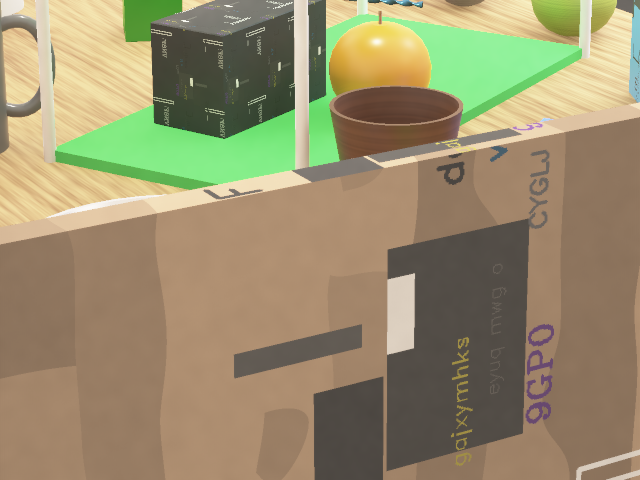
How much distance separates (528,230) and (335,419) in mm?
138

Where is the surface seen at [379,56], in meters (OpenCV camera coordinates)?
(0.043, -0.133, 1.554)

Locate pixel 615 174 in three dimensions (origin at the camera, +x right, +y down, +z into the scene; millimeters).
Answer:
(152, -34, 1100)

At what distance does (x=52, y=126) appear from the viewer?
1522 millimetres

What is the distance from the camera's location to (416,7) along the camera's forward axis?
1930 millimetres

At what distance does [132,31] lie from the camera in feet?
5.985

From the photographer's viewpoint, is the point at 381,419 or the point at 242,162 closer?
the point at 381,419

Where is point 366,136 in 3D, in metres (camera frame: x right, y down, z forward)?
(0.030, -0.066, 1.372)

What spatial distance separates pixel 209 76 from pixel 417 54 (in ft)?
0.505

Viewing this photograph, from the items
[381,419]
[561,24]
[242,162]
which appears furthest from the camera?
[561,24]

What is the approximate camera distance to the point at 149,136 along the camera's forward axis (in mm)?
1559

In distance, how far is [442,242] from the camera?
105.6 cm

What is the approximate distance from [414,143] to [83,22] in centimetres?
59.8

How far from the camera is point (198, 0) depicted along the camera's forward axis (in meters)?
1.958

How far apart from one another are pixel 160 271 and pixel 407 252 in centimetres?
13.5

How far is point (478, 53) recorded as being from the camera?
175.7 cm

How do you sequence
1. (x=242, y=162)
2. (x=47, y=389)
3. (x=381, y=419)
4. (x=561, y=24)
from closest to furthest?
(x=47, y=389)
(x=381, y=419)
(x=242, y=162)
(x=561, y=24)

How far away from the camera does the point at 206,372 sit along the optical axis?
3.308ft

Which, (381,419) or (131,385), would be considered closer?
(131,385)

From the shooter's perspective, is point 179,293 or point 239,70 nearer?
point 179,293

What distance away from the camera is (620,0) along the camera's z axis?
4543mm

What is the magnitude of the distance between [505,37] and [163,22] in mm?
365

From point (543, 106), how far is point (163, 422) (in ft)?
2.347
